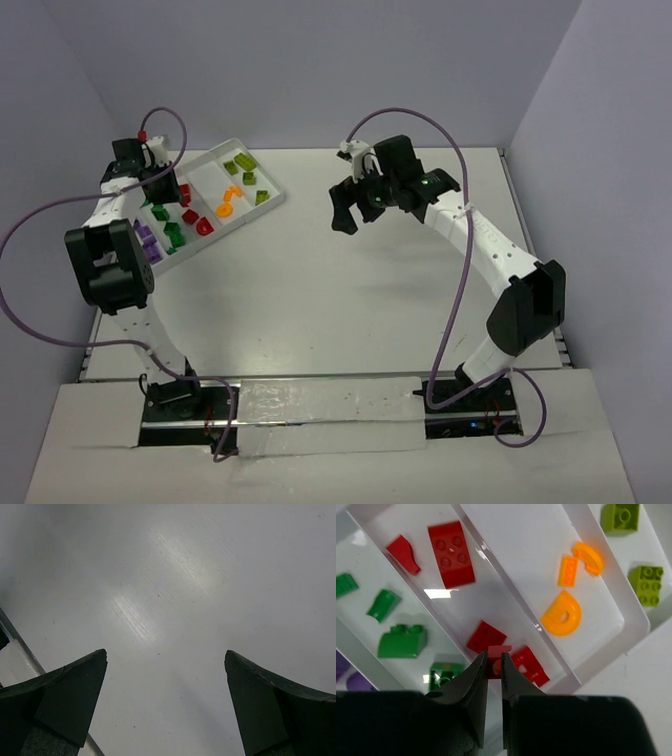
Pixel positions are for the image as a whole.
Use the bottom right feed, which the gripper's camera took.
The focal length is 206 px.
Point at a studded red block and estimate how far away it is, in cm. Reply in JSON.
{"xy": [451, 546], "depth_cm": 19.3}
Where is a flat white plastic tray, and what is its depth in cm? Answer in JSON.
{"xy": [642, 623], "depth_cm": 23.5}
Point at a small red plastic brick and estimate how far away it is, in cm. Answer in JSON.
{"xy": [499, 652], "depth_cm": 13.9}
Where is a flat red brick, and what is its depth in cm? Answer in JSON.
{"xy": [485, 636], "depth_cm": 21.3}
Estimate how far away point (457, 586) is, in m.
0.218
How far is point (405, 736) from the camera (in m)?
0.031
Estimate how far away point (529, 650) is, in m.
0.223
